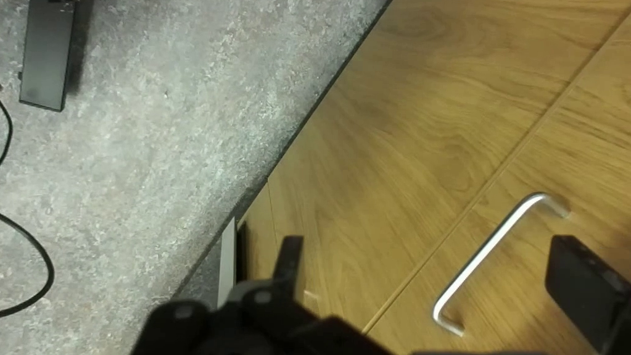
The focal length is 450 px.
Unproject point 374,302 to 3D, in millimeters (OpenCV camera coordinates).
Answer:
(53, 112, 399)

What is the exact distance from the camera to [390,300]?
0.381 meters

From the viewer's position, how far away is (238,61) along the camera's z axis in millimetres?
952

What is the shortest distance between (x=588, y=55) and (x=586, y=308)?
0.917 feet

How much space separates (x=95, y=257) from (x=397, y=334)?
88.4 centimetres

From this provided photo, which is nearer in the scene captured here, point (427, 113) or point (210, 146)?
point (427, 113)

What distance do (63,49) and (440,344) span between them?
80.5 centimetres

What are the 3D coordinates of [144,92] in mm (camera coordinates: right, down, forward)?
(-345, -171, 939)

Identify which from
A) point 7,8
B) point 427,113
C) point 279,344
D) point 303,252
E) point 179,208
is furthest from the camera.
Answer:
point 179,208

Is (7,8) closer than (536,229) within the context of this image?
No

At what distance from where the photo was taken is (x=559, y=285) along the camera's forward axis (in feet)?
0.474

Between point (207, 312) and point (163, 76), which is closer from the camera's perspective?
point (207, 312)

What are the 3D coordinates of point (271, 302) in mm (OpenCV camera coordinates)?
(-11, 31, 112)

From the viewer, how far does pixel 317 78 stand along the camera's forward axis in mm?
993

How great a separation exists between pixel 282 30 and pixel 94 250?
0.637m

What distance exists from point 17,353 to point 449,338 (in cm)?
115.9

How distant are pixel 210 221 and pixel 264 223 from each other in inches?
11.85

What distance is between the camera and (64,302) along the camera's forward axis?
3.477 feet

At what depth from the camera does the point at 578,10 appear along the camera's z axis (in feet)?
1.242

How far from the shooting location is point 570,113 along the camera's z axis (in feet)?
1.060

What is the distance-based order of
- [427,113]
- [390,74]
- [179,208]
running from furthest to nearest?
1. [179,208]
2. [390,74]
3. [427,113]

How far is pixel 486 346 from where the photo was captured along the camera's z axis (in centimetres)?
28.0

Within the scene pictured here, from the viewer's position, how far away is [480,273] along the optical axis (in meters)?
0.313
